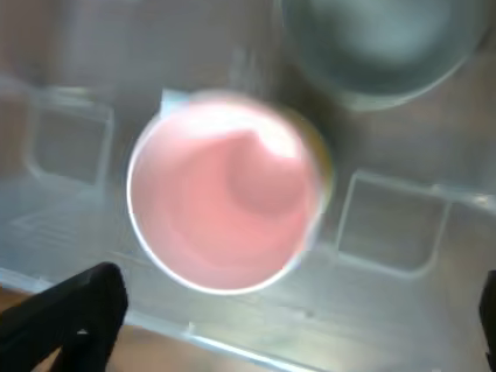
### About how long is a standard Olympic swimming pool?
50 metres

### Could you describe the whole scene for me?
A round container with a pink inside and a pale rim sits on a clear plastic surface, with a grey-green round container near the top right. Black gripper fingers poke in at the lower left and right edges. The picture is rather blurry, and a brown surface shows at the lower left.

### how far is the hand from the grey-green bowl @ <388, 16> at the finger tips
Report lengths in inches.
9.3 inches

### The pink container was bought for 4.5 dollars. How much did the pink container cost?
The pink container cost 4.5 dollars.

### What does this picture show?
It shows a blurry view from above of a pink round container and a grey-green one on a clear plastic surface, with black gripper fingers at the edges.

